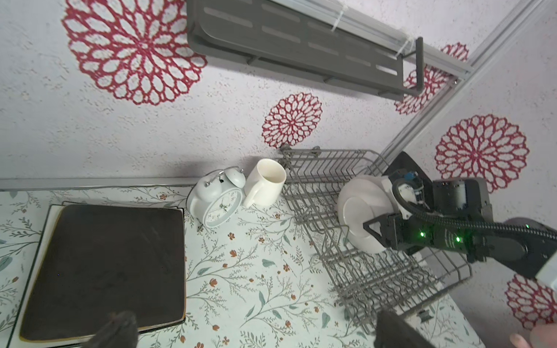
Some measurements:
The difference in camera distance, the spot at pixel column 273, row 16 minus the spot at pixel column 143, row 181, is -193 millimetres.
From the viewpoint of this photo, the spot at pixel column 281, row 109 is 578 millimetres away.
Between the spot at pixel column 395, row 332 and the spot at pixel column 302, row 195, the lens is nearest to the spot at pixel column 395, row 332.
